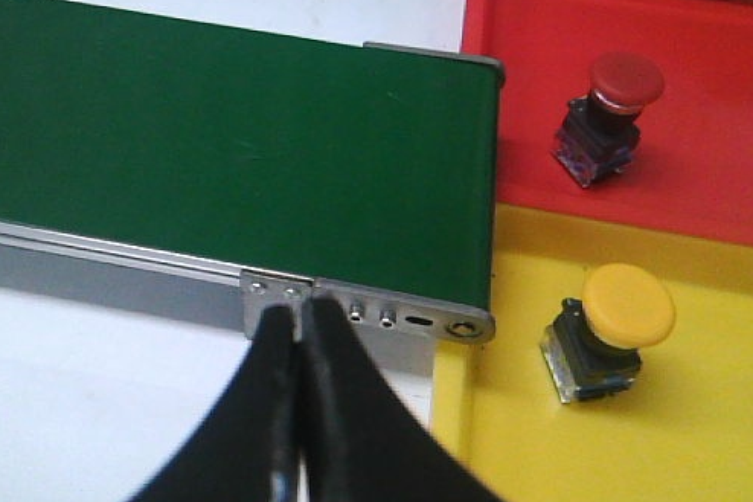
1. If the photo were a map with north at the top, would the red button @ 628,81 be south of the yellow button @ 628,307?
no
2. If you spun the picture half a turn, which of the yellow button @ 628,307 or the red button @ 628,81 would sit lower in the frame?
the red button
3. Want the yellow button @ 628,307 closer to the image centre? Push it from which side, right or left?
right
